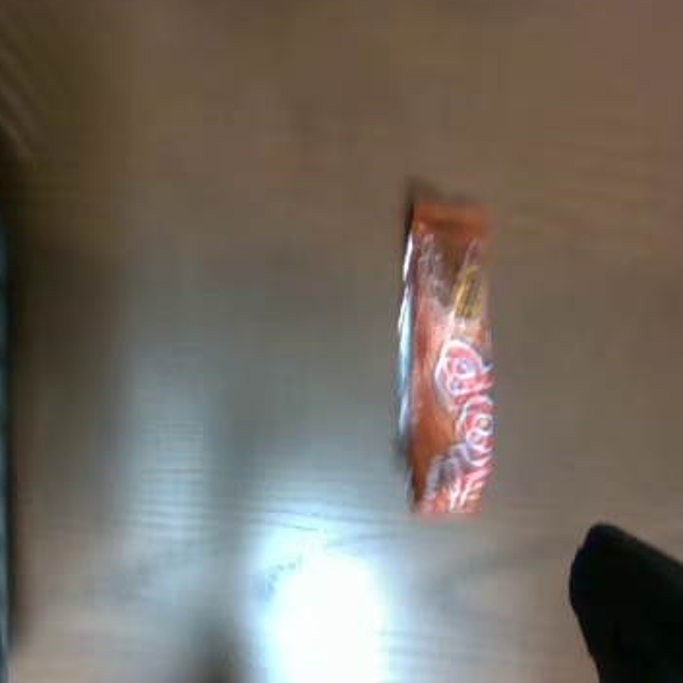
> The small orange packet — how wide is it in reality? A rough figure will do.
roughly 54 mm
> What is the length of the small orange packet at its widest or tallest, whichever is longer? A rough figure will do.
roughly 187 mm
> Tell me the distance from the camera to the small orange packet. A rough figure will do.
roughly 376 mm
